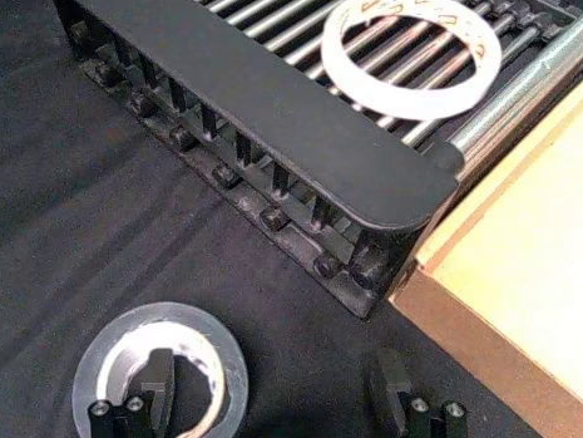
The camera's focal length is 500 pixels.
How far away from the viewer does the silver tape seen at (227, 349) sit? The depth is 6.8in.
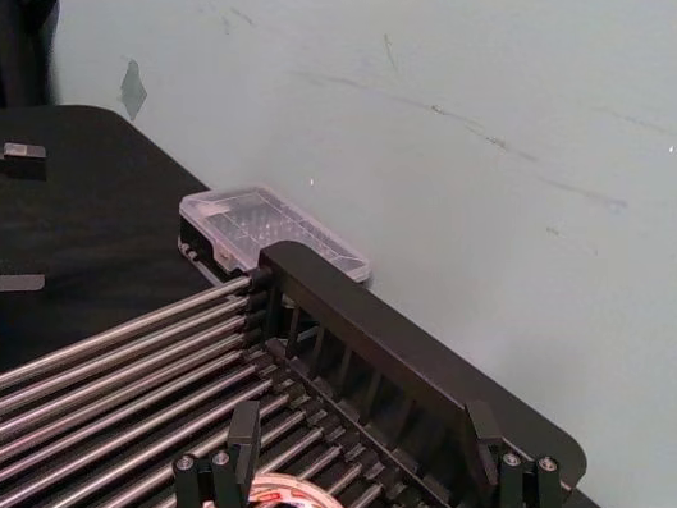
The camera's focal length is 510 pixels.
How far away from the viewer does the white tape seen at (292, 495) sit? The depth is 10.1in.
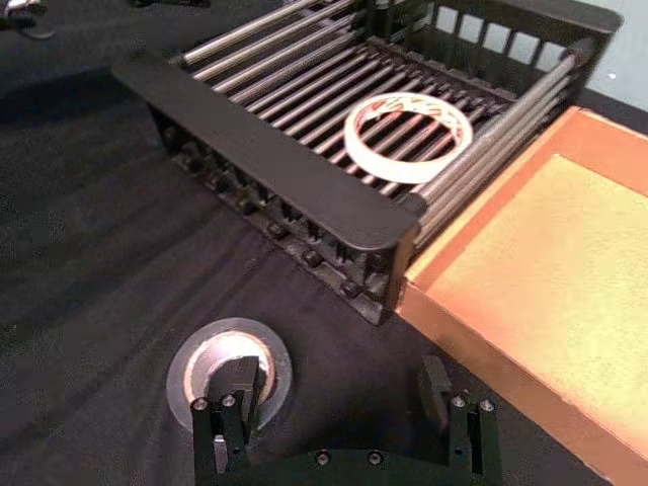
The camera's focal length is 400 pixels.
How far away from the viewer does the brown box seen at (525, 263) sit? The depth is 9.9in.
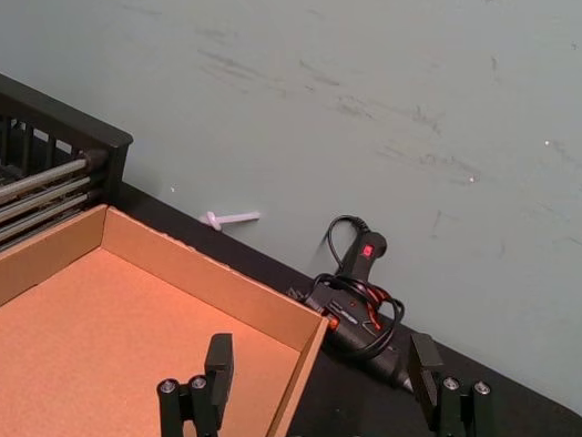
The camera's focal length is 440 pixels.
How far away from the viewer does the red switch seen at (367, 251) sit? The depth is 14.8in.
